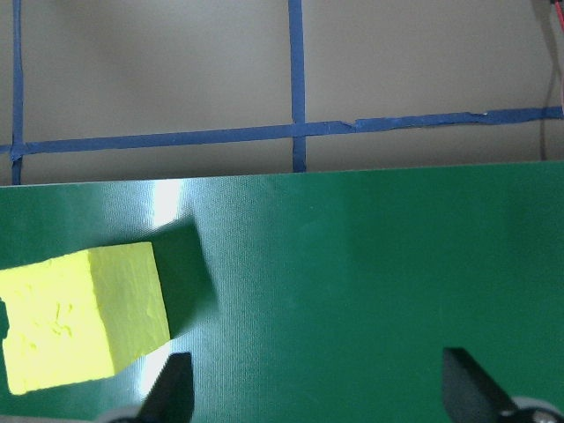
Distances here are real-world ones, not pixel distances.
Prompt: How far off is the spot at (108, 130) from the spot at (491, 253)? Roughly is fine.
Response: 294 mm

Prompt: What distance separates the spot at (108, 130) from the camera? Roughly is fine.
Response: 334 mm

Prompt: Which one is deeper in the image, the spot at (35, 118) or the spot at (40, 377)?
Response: The spot at (35, 118)

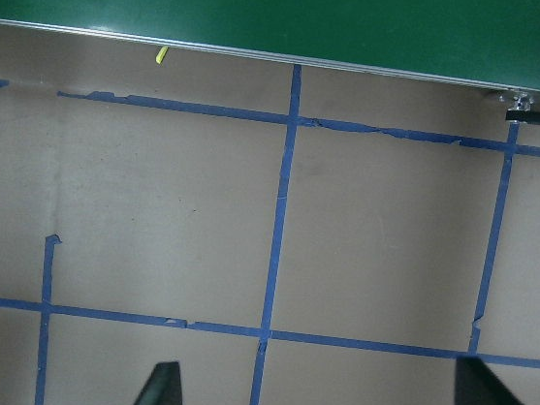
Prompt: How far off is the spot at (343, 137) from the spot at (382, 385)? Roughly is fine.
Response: 290 mm

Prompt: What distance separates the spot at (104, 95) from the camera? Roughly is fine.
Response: 484 mm

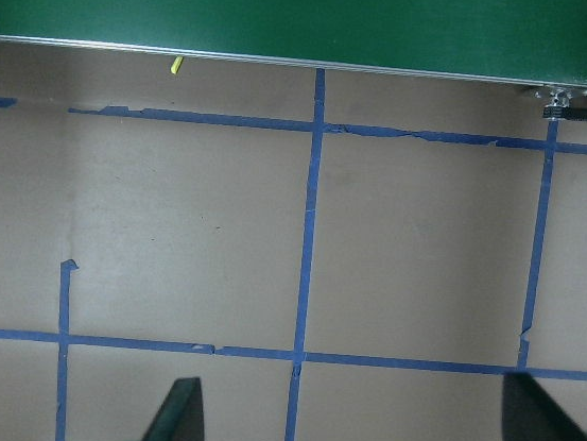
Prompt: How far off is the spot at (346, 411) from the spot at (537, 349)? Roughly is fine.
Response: 216 mm

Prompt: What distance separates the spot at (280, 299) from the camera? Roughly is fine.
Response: 520 mm

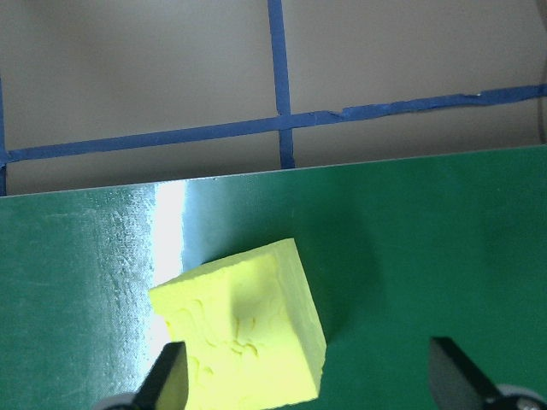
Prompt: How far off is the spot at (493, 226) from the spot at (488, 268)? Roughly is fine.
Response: 22 mm

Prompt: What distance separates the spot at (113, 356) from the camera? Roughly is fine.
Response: 240 mm

